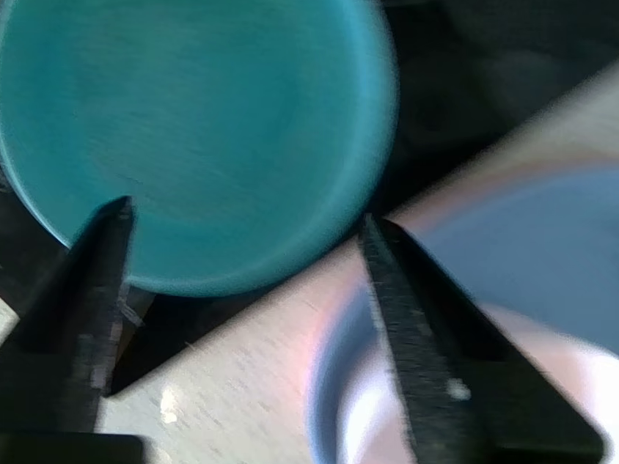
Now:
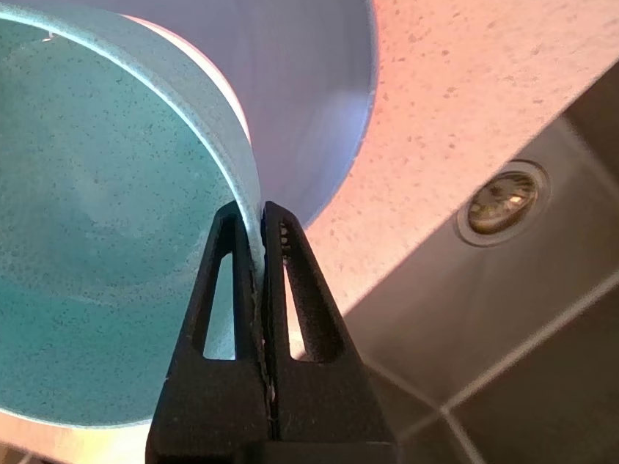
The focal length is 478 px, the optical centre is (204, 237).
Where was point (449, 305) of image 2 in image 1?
out of view
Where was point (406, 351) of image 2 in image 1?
out of view
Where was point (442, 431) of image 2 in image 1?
out of view
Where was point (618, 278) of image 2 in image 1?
out of view
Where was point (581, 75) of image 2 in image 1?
out of view
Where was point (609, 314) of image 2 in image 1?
out of view
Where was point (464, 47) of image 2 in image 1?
out of view
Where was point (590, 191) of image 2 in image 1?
out of view
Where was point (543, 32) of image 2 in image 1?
out of view
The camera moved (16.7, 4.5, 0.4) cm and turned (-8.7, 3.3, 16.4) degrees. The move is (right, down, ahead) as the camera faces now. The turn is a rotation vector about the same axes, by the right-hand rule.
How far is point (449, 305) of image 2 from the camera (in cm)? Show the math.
In image 1: out of view, so can't triangulate
Depth by eye ≈ 66.5 cm
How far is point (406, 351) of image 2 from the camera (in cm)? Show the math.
In image 1: out of view, so can't triangulate
Depth by eye ≈ 69.5 cm
